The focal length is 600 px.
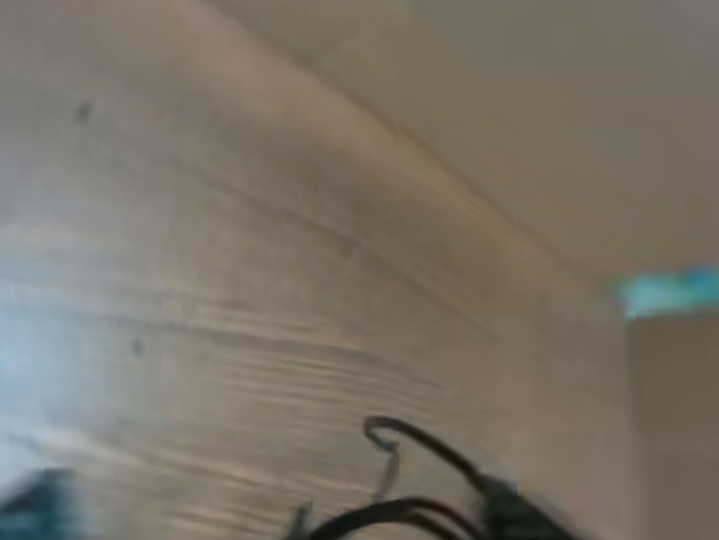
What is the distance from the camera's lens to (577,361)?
2.830 ft

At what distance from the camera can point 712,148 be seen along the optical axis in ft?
2.27

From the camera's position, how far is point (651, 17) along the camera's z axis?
535 mm

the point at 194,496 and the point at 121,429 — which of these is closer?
the point at 121,429

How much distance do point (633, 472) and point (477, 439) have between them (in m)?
0.39

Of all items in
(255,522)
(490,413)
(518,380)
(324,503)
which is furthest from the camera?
(518,380)

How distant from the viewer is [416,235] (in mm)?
651

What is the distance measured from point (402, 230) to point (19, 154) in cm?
37.9

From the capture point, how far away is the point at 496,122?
66.3cm

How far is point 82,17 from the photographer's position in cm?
41.3

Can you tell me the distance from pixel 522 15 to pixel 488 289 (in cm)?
31.1

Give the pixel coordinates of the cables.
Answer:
(402,515)

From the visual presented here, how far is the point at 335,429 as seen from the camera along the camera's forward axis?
1.642 ft

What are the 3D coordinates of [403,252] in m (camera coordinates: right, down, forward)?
(0.043, -0.017, 0.628)

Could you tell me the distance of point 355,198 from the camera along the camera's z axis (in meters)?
0.59

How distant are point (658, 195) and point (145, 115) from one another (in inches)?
24.57

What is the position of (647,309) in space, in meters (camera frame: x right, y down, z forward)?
(0.463, 0.066, 1.038)

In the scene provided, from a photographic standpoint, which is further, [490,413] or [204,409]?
[490,413]
